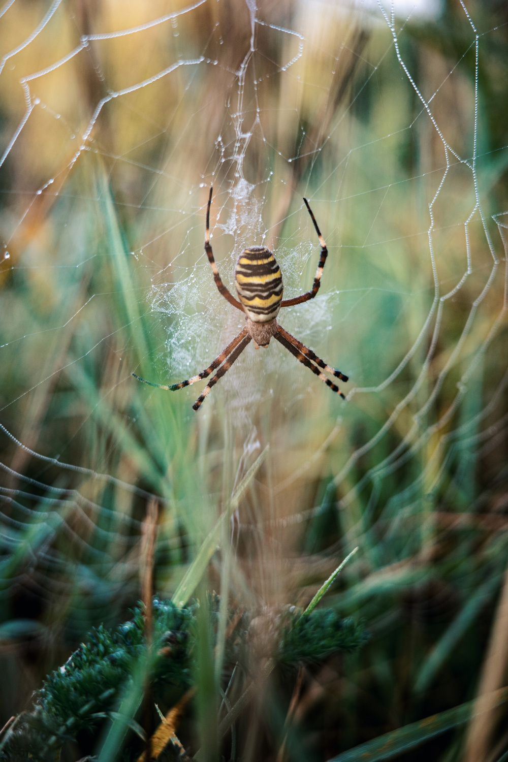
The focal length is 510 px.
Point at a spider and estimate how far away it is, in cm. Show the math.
Pixel: (259, 312)
Endpoints: (198, 409), (305, 199)
Apparent size = √((305 − 198)² + (409 − 199)²) = 236 px
True size ≈ 4.1 cm
Distance from the camera = focal length × true size / apparent size = 510 × 4.1 / 236 = 8.9 cm
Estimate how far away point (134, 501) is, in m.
0.092
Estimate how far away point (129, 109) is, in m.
0.078
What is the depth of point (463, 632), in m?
0.081
